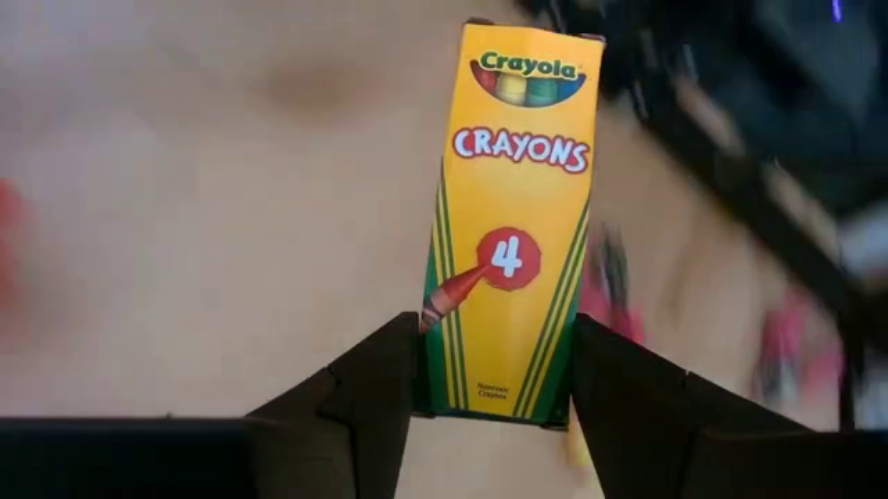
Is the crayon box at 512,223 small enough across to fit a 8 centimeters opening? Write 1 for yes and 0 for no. 1
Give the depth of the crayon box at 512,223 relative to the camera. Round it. About 11 centimeters.
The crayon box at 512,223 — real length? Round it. My estimate is 10 centimeters.
